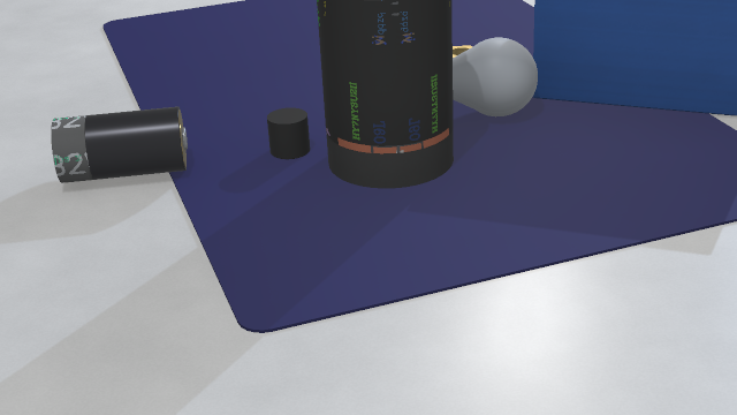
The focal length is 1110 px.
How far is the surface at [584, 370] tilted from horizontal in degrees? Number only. 0
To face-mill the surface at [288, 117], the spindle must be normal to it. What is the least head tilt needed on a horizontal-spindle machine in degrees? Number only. 90
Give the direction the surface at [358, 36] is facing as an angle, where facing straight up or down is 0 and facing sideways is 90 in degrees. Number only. 90
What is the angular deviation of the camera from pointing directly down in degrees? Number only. 62
